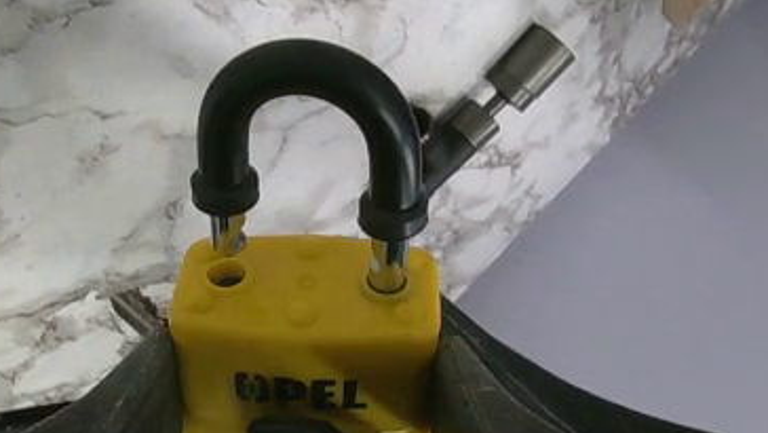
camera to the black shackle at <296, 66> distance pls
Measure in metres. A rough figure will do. 0.11 metres
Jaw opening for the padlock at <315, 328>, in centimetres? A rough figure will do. 4 centimetres
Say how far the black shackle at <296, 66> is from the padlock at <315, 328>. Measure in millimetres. 42 millimetres
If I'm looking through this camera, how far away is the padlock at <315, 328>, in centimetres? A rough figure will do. 13 centimetres
